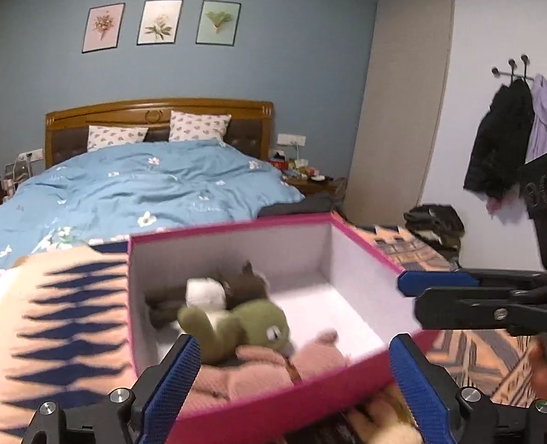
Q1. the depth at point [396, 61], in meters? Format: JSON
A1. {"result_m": 1.87}

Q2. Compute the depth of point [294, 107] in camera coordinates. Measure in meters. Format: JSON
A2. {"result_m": 2.17}

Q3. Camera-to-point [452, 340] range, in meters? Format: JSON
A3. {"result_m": 0.33}

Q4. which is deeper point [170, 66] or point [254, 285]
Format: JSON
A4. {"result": "point [170, 66]"}

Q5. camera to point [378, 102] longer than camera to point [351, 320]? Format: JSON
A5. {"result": true}

